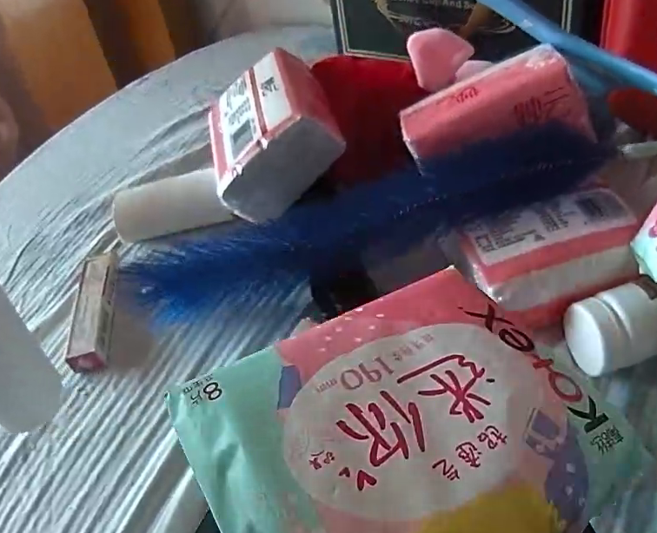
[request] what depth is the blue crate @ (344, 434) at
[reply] blue crate not visible
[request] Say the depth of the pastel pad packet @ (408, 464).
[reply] about 3.4 in
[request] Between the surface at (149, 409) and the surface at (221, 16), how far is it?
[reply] about 25.4 in
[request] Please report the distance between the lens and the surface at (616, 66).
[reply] about 11.0 in
